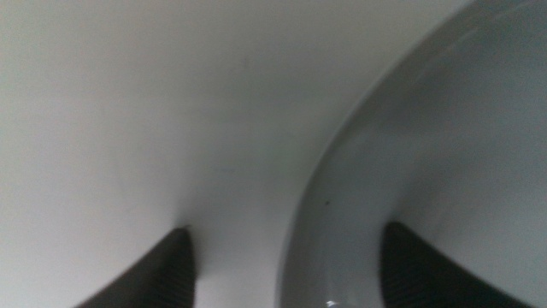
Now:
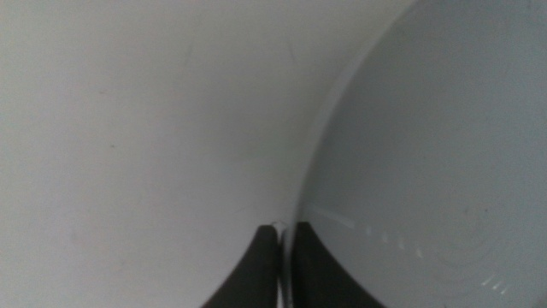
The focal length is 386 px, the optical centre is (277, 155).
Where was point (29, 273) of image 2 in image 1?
out of view
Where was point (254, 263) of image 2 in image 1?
on the gripper
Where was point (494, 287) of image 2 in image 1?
out of view
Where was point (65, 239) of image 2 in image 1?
out of view
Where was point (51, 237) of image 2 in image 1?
out of view
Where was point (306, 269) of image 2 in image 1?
on the gripper
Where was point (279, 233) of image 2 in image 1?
on the gripper
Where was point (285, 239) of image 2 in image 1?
on the gripper
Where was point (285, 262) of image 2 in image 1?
on the gripper
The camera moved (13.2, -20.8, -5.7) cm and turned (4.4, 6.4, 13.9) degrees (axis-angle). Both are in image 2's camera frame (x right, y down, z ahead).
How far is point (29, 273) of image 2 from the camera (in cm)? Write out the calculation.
In image 1: out of view, so can't triangulate
Depth by eye ≈ 13.6 cm
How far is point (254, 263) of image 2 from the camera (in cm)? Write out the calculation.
In image 1: it moves with the camera, so can't triangulate
Depth by eye ≈ 9.1 cm
